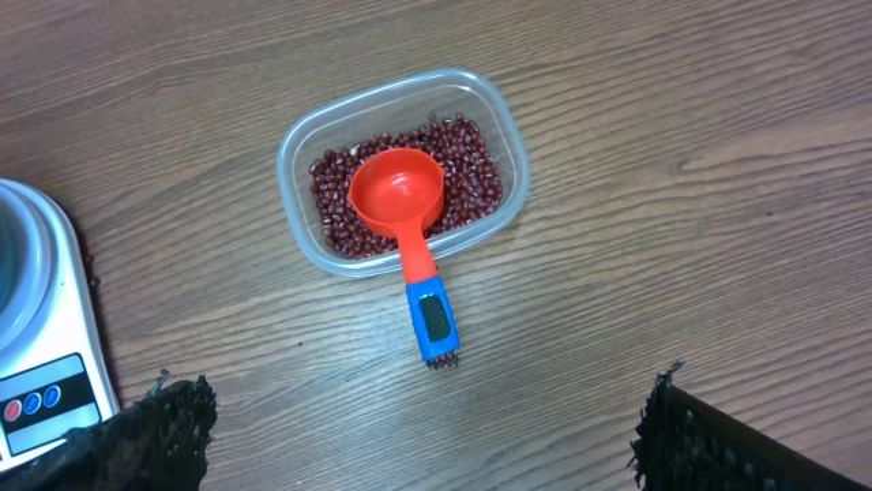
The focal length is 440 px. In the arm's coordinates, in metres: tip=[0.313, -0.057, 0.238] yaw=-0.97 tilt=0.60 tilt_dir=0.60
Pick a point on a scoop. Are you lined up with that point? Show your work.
Scoop: at (398, 182)
Where the gripper would land if lowered straight down: (433, 353)
Offset right in the image ~ -0.026 m
Offset up in the image ~ 0.117 m
Image right, in the arm's axes = (cos(yaw), sin(yaw)) = (cos(-0.97), sin(-0.97)) = (0.565, -0.825)
Image up, in the arm's axes = (-sin(yaw), cos(yaw)) = (0.825, 0.565)
Move = offset right * image right + offset up * image up = -0.026 * (0.565, -0.825) + 0.117 * (0.825, 0.565) = (0.082, 0.088) m
New position = tip + move = (0.313, -0.057) + (0.082, 0.088) = (0.395, 0.031) m
Length of the move = sqrt(0.082**2 + 0.088**2) = 0.120 m
Lined up (within 0.02 m)? 0.120 >= 0.02, so no
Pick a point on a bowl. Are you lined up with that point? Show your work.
Bowl: at (391, 108)
Where the gripper would land if lowered straight down: (433, 353)
Offset right in the image ~ -0.030 m
Offset up in the image ~ 0.163 m
Image right, in the arm's axes = (cos(yaw), sin(yaw)) = (cos(-0.97), sin(-0.97)) = (0.565, -0.825)
Image up, in the arm's axes = (-sin(yaw), cos(yaw)) = (0.825, 0.565)
Move = offset right * image right + offset up * image up = -0.030 * (0.565, -0.825) + 0.163 * (0.825, 0.565) = (0.118, 0.117) m
New position = tip + move = (0.313, -0.057) + (0.118, 0.117) = (0.431, 0.060) m
Length of the move = sqrt(0.118**2 + 0.117**2) = 0.166 m
Lined up (within 0.02 m)? 0.166 >= 0.02, so no
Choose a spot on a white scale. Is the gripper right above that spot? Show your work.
White scale: at (56, 389)
Where the gripper would land if lowered straight down: (433, 353)
Offset right in the image ~ -0.274 m
Offset up in the image ~ -0.034 m
Image right, in the arm's axes = (cos(yaw), sin(yaw)) = (cos(-0.97), sin(-0.97)) = (0.565, -0.825)
Image up, in the arm's axes = (-sin(yaw), cos(yaw)) = (0.825, 0.565)
Move = offset right * image right + offset up * image up = -0.274 * (0.565, -0.825) + (-0.034) * (0.825, 0.565) = (-0.183, 0.207) m
New position = tip + move = (0.313, -0.057) + (-0.183, 0.207) = (0.130, 0.150) m
Length of the move = sqrt((-0.183)**2 + 0.207**2) = 0.276 m
Lined up (within 0.02 m)? 0.276 >= 0.02, so no
